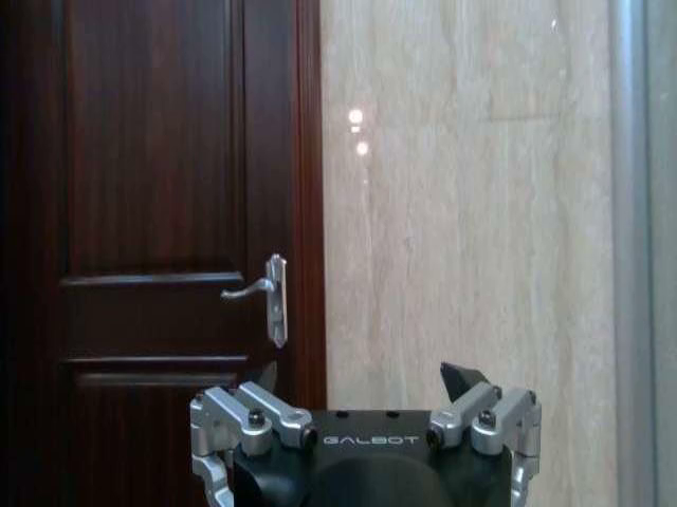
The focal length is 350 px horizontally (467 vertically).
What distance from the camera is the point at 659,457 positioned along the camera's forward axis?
528 millimetres

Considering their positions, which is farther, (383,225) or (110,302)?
(110,302)

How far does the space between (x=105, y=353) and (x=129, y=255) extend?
0.18m

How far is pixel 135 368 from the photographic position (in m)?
0.77

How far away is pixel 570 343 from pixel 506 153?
0.27 metres

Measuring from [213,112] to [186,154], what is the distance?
0.09m

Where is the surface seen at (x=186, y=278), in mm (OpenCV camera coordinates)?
(-343, 32, 762)

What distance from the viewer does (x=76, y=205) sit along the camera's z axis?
2.599 ft

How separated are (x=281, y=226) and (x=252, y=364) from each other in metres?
0.23

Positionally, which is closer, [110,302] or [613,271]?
[613,271]

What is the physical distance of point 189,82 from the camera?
0.77 metres

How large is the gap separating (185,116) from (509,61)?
0.67 metres

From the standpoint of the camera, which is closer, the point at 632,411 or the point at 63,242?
the point at 632,411

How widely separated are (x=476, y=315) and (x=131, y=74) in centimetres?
83.8

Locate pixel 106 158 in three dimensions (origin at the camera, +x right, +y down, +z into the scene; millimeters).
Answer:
(-540, -173, 789)

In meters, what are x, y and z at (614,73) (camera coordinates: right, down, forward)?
(0.466, -0.239, 0.588)

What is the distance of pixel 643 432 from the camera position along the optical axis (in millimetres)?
541

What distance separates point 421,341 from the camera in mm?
621

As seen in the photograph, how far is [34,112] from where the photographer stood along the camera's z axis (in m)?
0.80

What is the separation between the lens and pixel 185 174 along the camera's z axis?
768mm

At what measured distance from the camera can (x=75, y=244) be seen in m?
0.79
